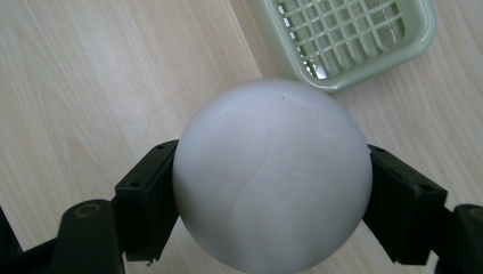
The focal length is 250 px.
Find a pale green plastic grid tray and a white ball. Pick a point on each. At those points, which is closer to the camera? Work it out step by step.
Pale green plastic grid tray: at (337, 40), depth ≈ 16.2 cm
White ball: at (272, 169), depth ≈ 7.0 cm
Compare the depths: 7.0 < 16.2
Answer: white ball
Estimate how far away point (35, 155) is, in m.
0.178
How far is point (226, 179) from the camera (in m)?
0.071
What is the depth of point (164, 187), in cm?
7.7
